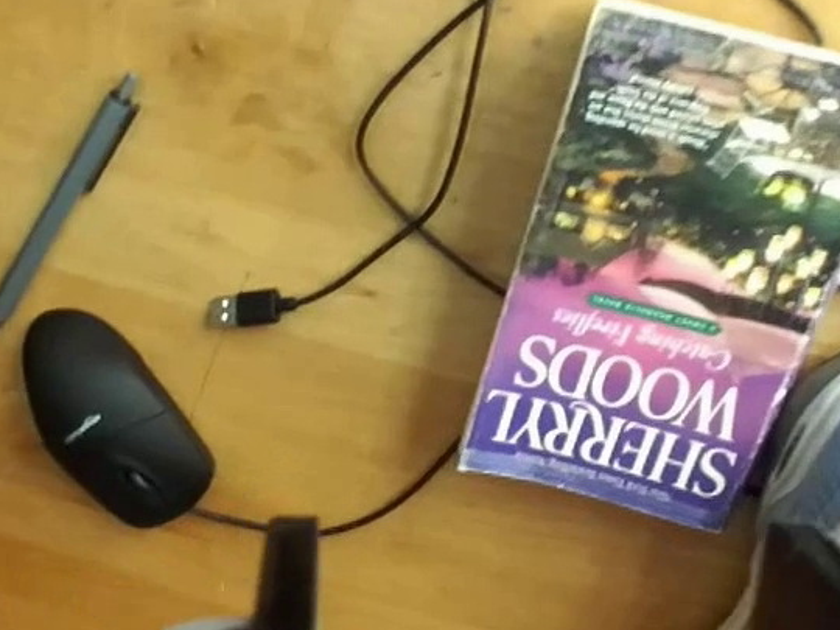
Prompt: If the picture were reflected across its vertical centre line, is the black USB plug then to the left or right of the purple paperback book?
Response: right

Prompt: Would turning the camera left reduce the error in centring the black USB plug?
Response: yes

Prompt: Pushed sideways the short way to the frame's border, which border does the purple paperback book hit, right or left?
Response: right

